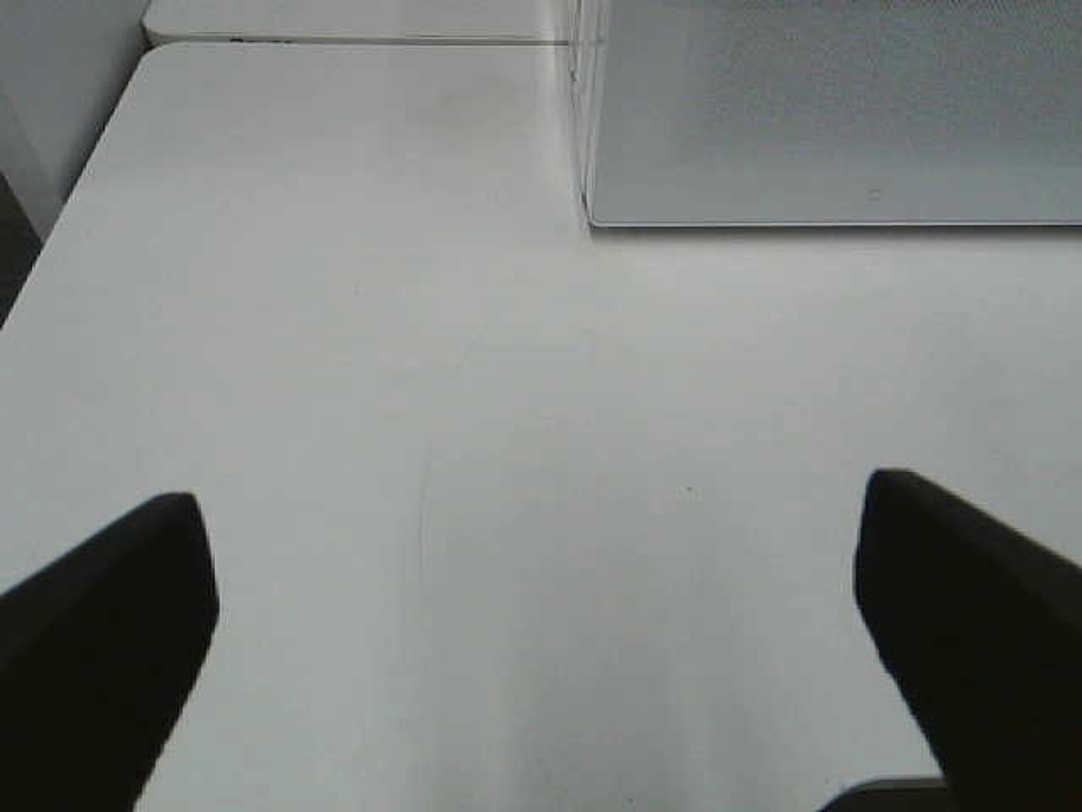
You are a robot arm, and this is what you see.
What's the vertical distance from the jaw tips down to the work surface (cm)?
~24.8 centimetres
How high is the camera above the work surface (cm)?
~36.0 centimetres
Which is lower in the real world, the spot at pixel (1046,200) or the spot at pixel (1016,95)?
the spot at pixel (1046,200)
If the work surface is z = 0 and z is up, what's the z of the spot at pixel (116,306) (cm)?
~0.0 centimetres
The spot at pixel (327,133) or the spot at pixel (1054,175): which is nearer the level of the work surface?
the spot at pixel (327,133)
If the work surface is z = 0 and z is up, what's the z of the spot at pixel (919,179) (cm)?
~4.4 centimetres
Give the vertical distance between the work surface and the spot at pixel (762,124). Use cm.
~8.5 centimetres
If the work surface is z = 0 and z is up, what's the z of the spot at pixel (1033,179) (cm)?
~4.3 centimetres
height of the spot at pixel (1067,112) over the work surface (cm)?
~9.1 centimetres
